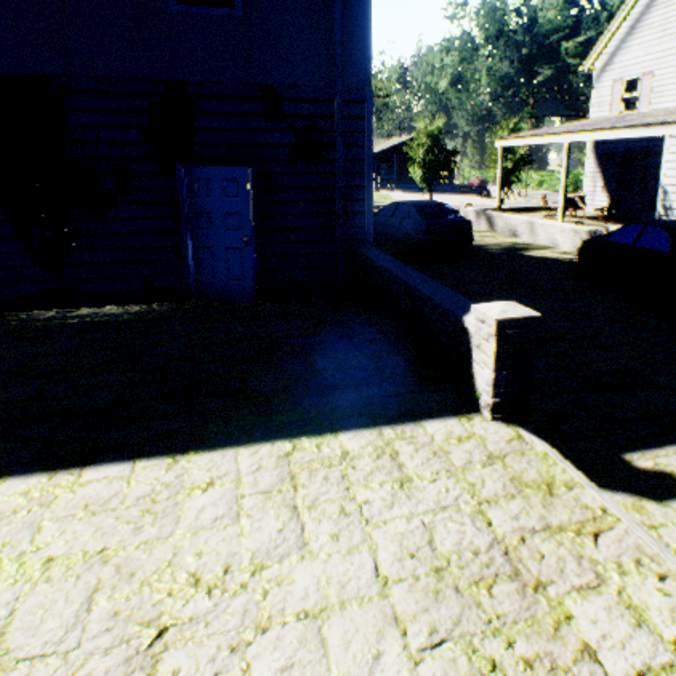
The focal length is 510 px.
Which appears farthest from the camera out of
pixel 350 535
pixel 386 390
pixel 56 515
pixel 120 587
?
pixel 386 390

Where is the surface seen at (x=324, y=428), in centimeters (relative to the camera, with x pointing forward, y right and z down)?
(460, -10, 76)

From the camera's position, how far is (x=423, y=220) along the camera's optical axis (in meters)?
14.8

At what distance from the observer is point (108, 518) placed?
3598 millimetres

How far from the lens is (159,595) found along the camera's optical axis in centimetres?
298

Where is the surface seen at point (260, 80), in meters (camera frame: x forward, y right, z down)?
(7.89, -1.22, -4.13)

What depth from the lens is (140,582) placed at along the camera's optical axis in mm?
3073

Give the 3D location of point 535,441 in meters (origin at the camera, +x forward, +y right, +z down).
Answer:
(4.31, 1.68, 0.85)

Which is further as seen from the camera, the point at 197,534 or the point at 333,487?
the point at 333,487

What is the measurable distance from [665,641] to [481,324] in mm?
2599

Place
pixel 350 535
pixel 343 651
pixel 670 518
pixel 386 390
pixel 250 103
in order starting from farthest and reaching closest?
pixel 250 103
pixel 386 390
pixel 670 518
pixel 350 535
pixel 343 651

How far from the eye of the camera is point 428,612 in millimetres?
2774

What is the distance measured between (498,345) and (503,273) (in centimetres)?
930

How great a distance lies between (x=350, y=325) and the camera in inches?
289

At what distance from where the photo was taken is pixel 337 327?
730cm

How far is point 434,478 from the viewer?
3.85 meters

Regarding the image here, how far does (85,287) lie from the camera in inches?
332

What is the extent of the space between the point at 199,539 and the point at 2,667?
103cm

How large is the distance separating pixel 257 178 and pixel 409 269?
3.24 metres

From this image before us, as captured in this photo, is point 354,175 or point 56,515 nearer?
point 56,515

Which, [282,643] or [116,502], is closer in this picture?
[282,643]

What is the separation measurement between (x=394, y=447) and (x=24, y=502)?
104 inches

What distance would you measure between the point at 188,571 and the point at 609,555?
8.00 feet
